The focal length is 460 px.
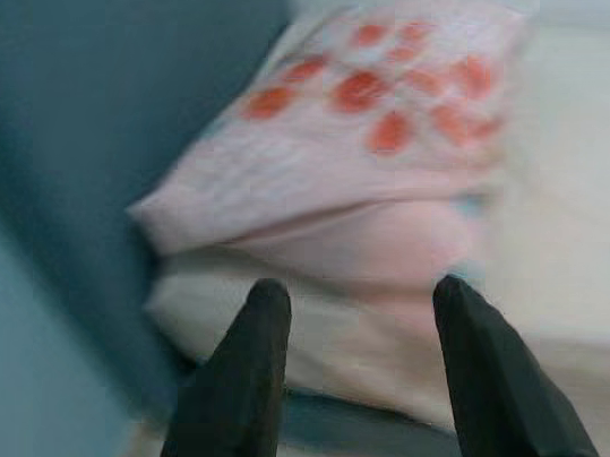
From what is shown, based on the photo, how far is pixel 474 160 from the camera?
1.515 ft

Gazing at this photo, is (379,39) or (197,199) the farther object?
(379,39)

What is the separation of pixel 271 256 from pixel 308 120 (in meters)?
0.150

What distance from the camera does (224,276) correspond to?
1.739 feet

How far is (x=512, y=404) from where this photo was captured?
0.220ft

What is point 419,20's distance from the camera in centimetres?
62.4

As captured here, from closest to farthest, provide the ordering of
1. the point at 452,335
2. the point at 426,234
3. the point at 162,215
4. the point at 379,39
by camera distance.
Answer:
the point at 452,335, the point at 426,234, the point at 162,215, the point at 379,39

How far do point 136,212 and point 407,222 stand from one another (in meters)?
0.292

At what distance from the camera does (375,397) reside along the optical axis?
0.555 m

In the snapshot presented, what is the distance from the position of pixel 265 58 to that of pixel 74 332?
0.584 meters

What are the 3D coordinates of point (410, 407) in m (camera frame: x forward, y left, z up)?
(0.548, -0.126, -0.214)

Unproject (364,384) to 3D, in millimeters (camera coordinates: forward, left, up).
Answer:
(538, -70, -181)

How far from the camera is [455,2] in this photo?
26.33 inches

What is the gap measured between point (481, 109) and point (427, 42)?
12.5cm

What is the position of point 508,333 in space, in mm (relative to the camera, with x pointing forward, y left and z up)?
(81, -36, -19)

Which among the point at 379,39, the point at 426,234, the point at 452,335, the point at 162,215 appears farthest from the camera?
the point at 379,39

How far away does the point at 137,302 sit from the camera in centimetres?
58.2

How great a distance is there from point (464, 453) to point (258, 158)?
0.423 meters

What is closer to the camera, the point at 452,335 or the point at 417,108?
the point at 452,335

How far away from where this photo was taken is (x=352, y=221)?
436 mm

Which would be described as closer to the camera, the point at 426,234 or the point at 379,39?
the point at 426,234

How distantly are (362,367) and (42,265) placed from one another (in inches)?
14.83

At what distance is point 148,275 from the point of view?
1.951 feet
